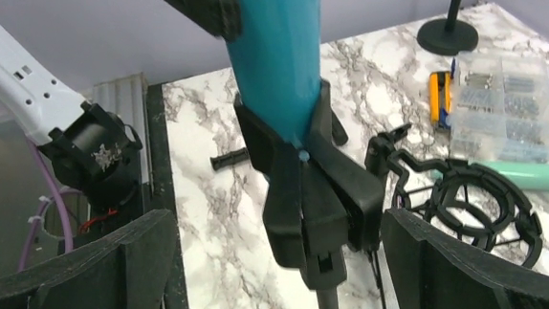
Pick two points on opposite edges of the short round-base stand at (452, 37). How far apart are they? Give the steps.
Physical size ≈ 10.5 cm
Edges: (418, 33), (477, 41)
Size in pixels = √((477 − 418)² + (41 − 33)²) = 60 px
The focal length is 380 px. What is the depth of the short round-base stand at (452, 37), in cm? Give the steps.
Depth = focal length × physical size ÷ size in pixels = 380 × 10.5 ÷ 60 = 66.5 cm
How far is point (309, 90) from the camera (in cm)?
14.0
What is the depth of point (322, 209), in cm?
12.0
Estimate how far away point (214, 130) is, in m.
0.609
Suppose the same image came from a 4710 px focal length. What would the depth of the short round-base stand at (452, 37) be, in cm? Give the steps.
Depth = focal length × physical size ÷ size in pixels = 4710 × 10.5 ÷ 60 = 824.2 cm
